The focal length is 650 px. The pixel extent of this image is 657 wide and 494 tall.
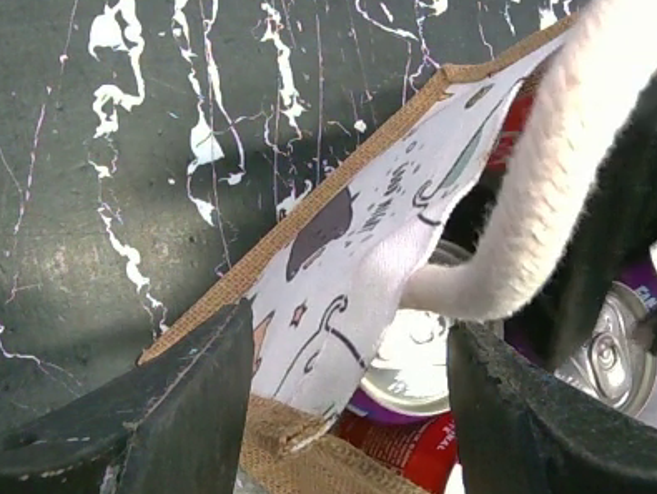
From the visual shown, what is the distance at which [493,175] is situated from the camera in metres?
0.199

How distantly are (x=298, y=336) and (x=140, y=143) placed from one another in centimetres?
14.8

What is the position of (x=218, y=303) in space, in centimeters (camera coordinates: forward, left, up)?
(29.0, 4.8, -2.5)

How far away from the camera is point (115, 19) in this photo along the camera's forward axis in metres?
0.282

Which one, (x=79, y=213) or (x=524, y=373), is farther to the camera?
(x=79, y=213)

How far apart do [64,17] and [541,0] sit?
268mm

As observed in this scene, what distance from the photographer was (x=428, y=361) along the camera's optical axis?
0.202m

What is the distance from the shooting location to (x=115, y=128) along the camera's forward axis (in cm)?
27.8

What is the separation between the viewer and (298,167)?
311mm

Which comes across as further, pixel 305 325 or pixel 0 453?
pixel 305 325

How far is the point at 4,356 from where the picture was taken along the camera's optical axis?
25.4cm

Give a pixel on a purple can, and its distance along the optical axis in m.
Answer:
(616, 346), 0.232 m

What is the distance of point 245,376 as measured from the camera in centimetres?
14.1

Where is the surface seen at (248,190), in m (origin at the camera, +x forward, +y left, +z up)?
(0.300, 0.036, 0.026)

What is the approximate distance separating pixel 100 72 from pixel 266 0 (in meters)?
0.087

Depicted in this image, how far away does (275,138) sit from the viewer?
30.8cm
